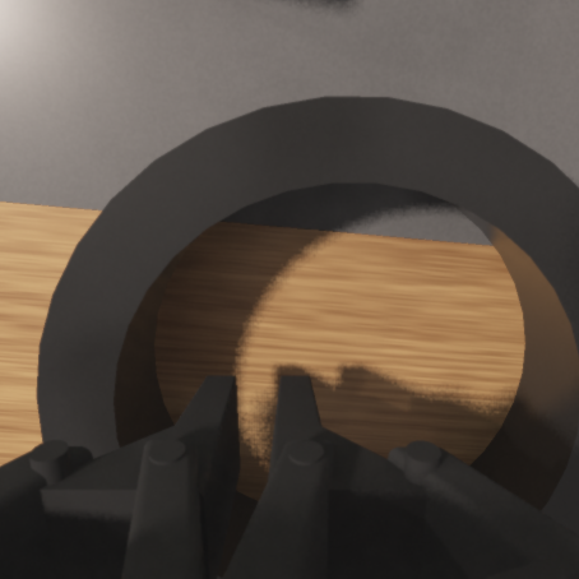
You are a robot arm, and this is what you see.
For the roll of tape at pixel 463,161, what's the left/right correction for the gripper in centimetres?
Looks like 3.2cm right.
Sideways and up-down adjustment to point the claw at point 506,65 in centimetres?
That's 4.5cm right and 6.2cm up.
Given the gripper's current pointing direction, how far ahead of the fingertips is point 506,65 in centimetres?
Approx. 2.1cm.
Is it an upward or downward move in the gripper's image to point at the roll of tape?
Nudge it up.
